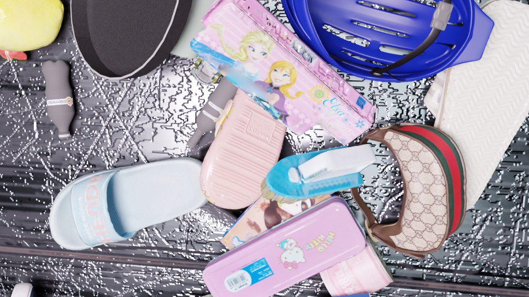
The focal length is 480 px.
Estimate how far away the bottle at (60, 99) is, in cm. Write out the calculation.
Edge pixels: (54, 61), (64, 138)
Real span across the line of sight ≈ 11.0 cm
Apparent span = √((64 − 54)² + (138 − 61)²) = 78 px
Distance = focal length × real span / apparent span = 480 × 11.0 / 78 = 67.7 cm
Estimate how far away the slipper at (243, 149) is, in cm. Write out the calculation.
Edge pixels: (263, 108), (215, 206)
Real span across the line of sight ≈ 14.1 cm
Apparent span = √((263 − 215)² + (206 − 108)²) = 109 px
Distance = focal length × real span / apparent span = 480 × 14.1 / 109 = 62.1 cm
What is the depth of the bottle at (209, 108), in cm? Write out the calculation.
Edge pixels: (230, 81), (189, 148)
Real span across the line of sight ≈ 10.6 cm
Apparent span = √((230 − 189)² + (148 − 81)²) = 79 px
Distance = focal length × real span / apparent span = 480 × 10.6 / 79 = 64.4 cm
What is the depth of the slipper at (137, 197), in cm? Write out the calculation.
Edge pixels: (48, 220), (200, 184)
Real span across the line of sight ≈ 21.5 cm
Apparent span = √((200 − 48)² + (220 − 184)²) = 156 px
Distance = focal length × real span / apparent span = 480 × 21.5 / 156 = 66.2 cm
